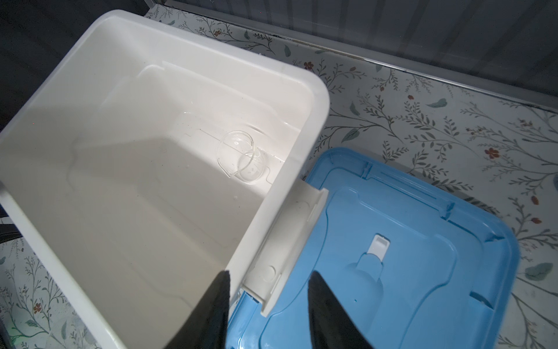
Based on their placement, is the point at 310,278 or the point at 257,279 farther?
the point at 257,279

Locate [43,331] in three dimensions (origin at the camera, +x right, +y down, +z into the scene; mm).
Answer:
(-383, 259, 332)

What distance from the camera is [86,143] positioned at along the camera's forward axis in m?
0.29

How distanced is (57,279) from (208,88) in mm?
235

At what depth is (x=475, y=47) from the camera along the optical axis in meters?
0.29

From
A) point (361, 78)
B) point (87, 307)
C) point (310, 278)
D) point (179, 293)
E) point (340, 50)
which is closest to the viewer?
point (310, 278)

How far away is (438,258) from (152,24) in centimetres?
42.9

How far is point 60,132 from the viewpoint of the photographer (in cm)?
26.1

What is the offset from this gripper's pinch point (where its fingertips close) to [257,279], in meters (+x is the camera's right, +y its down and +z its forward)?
(-0.008, 0.028, 0.056)

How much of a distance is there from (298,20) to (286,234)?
42.8cm

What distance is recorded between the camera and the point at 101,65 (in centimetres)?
26.9

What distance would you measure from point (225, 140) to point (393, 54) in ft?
1.13

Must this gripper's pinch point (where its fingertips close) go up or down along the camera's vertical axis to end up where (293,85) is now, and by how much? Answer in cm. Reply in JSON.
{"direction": "up", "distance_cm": 11.6}

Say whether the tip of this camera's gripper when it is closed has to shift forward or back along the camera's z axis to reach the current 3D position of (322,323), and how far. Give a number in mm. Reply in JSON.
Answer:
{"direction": "back", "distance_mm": 23}

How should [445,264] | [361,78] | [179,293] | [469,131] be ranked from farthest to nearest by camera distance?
[361,78] → [469,131] → [445,264] → [179,293]

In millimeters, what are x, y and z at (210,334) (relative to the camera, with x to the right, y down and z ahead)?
(-19, 51, 65)

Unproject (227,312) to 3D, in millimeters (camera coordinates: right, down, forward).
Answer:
(-19, 62, 91)

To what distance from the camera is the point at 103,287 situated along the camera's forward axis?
0.516 feet

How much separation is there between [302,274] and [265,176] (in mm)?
144

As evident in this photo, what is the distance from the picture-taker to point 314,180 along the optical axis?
0.30 metres

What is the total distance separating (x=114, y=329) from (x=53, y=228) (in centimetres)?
12.2

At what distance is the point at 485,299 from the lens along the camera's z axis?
0.717 ft

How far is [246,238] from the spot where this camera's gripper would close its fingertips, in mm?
39

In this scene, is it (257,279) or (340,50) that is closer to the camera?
(257,279)

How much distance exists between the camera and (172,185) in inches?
14.00

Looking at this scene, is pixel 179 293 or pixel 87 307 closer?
pixel 87 307

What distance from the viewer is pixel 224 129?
0.36 meters
